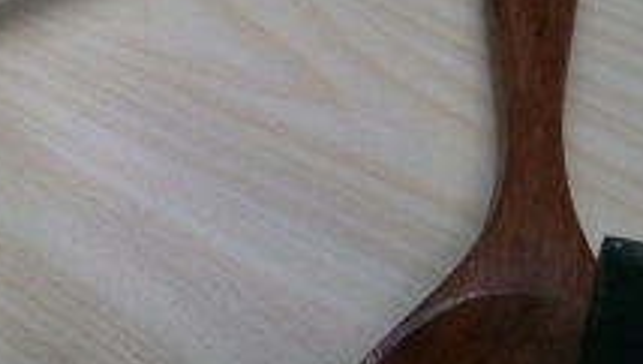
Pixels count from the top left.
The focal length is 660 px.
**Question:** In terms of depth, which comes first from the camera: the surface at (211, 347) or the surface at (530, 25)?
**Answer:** The surface at (211, 347).

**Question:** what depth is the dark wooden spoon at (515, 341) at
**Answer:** 126 millimetres.

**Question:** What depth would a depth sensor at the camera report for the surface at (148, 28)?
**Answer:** 172 millimetres.

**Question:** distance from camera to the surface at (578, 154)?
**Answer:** 163 millimetres.

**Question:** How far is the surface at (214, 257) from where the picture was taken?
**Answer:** 138 millimetres.

